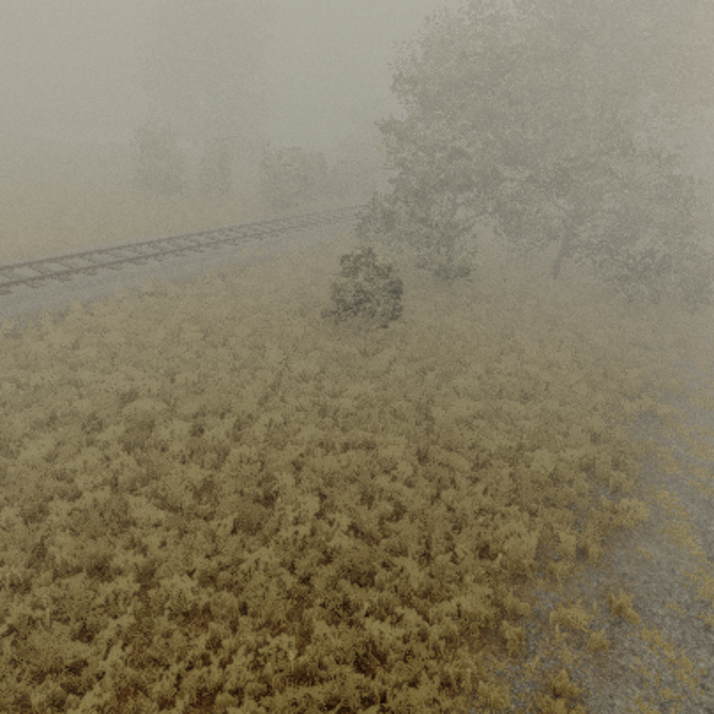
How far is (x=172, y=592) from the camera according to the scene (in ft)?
31.9

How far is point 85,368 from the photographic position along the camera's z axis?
16022 mm

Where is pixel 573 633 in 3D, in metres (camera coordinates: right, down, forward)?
(3.73, 4.68, 9.92)

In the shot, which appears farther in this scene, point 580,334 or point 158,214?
point 158,214

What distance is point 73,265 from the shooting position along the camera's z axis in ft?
70.8

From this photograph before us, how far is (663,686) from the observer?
9.20 meters

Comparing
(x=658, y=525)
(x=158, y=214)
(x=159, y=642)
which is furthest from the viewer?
(x=158, y=214)

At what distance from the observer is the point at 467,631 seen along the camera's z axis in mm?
9874

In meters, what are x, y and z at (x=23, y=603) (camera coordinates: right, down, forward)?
(-5.24, 3.84, 9.63)

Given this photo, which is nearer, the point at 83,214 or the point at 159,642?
the point at 159,642

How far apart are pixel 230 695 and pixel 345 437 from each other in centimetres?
645

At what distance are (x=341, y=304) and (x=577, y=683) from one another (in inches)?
534

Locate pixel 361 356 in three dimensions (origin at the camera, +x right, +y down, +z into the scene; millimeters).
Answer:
(192, -103, 19068)

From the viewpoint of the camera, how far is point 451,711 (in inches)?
341

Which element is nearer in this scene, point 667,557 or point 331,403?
point 667,557

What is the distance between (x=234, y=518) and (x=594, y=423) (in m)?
10.2

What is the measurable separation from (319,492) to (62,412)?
6541 millimetres

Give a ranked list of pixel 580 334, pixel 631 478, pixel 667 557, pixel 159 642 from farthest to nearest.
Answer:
pixel 580 334
pixel 631 478
pixel 667 557
pixel 159 642

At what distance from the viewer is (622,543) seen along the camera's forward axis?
39.5 feet

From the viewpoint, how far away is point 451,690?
8.98m

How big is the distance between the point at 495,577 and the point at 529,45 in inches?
812

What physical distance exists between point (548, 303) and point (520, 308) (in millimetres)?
2712
